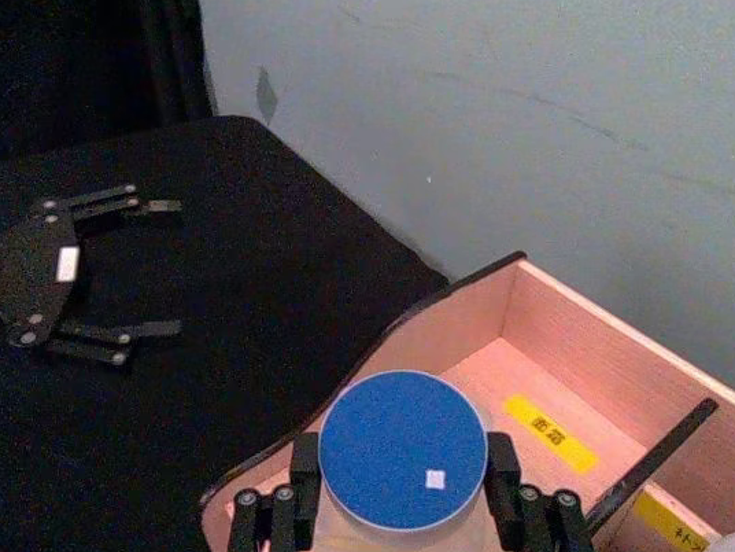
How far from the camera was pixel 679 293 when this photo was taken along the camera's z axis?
0.298 m

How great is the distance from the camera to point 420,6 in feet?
1.304

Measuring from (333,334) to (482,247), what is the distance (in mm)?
138

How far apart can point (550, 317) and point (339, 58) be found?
14.19 inches

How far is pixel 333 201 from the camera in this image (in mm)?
587

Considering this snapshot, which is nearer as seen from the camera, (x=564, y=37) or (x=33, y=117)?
(x=564, y=37)

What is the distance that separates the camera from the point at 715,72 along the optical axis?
24.3 centimetres

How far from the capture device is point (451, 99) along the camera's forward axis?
15.93 inches

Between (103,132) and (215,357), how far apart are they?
571 millimetres

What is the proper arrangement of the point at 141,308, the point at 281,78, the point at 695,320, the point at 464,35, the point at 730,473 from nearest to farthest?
1. the point at 730,473
2. the point at 695,320
3. the point at 464,35
4. the point at 141,308
5. the point at 281,78

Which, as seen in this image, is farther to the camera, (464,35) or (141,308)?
(141,308)

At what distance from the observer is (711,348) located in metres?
0.293

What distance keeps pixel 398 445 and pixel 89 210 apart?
0.238m

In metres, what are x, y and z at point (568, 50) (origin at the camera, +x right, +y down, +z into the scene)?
(0.115, -0.129, 0.305)

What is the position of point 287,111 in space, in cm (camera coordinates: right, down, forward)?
(-9.8, -20.2, 66.8)

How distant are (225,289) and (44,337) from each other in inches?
8.61

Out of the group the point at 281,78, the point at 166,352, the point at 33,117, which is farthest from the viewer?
the point at 33,117

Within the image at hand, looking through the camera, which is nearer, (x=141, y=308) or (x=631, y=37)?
(x=631, y=37)

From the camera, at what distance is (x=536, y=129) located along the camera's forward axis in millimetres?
345

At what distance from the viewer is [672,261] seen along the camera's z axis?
0.295 m

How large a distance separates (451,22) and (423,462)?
1.076ft

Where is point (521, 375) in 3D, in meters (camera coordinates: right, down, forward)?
(0.083, 0.053, 0.286)

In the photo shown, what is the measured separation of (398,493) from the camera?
0.139 m
